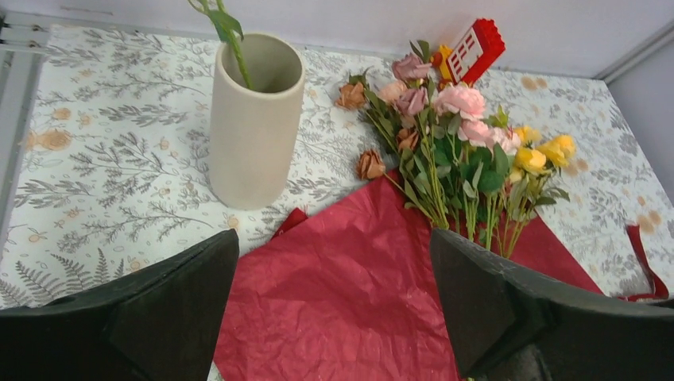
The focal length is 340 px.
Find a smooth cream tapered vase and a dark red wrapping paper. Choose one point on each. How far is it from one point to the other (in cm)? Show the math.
Smooth cream tapered vase: pixel (253, 114), depth ≈ 27.7 cm
Dark red wrapping paper: pixel (333, 313), depth ≈ 41.1 cm
Gap across the image ≈ 21.8 cm
Depth gap = 41.1 - 27.7 = 13.4 cm
Distance = √(gap across the image² + depth gap²) = √(21.8² + 13.4²) = 25.6 cm
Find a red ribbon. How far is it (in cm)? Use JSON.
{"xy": [637, 244], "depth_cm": 62.2}
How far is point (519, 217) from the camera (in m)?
0.543
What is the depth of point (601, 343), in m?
0.053
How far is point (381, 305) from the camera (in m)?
0.438
